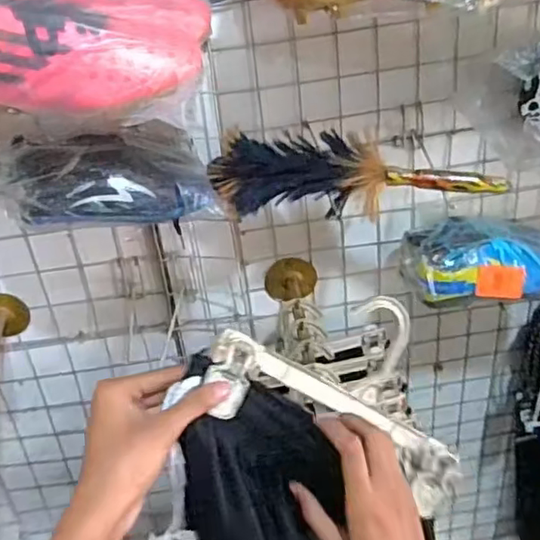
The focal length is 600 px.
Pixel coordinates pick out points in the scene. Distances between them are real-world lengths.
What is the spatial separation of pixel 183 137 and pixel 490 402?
0.73m

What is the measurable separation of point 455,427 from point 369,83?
2.174 ft

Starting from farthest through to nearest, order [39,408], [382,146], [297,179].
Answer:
[39,408]
[382,146]
[297,179]

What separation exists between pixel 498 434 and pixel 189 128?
834mm

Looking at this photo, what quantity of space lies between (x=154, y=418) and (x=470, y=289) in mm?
457

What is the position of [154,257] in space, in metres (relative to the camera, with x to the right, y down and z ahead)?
(-0.158, -0.019, 0.813)

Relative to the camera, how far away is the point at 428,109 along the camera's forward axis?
29.41 inches

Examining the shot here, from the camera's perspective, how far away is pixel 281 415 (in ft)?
1.62

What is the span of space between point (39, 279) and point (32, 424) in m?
0.28

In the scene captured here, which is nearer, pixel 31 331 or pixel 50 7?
pixel 50 7

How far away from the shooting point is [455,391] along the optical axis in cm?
106.4

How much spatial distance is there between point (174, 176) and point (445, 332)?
58.4 cm

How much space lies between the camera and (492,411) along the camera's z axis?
110.6 centimetres

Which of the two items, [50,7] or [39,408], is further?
[39,408]

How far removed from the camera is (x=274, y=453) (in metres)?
0.50

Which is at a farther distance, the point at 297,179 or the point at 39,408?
the point at 39,408

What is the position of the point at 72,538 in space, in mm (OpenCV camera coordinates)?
(-118, 158, 376)

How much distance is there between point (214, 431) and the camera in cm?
45.0

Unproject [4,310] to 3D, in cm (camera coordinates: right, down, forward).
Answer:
(-36.7, 5.4, 82.4)

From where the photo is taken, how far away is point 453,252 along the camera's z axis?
740 millimetres

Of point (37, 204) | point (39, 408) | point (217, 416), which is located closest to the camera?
point (217, 416)

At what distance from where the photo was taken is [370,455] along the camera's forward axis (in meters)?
0.46

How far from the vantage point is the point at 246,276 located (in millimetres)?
863
